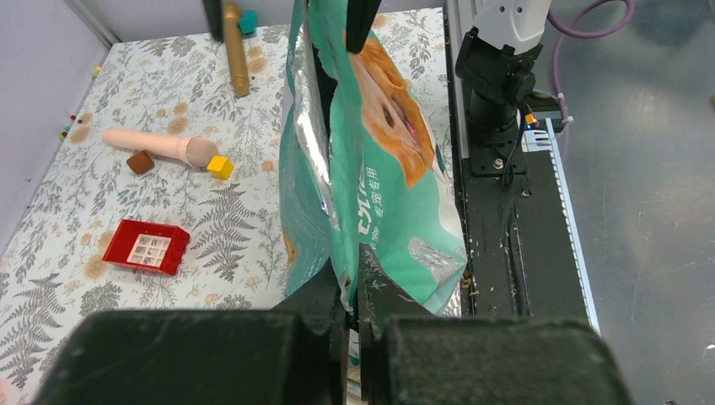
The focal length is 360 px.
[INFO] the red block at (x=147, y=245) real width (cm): 6.7
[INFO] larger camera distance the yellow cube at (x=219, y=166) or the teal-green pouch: yellow cube
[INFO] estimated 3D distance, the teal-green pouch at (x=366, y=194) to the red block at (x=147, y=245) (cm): 48.7
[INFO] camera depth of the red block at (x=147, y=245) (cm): 53.3
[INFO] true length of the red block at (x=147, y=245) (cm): 10.7
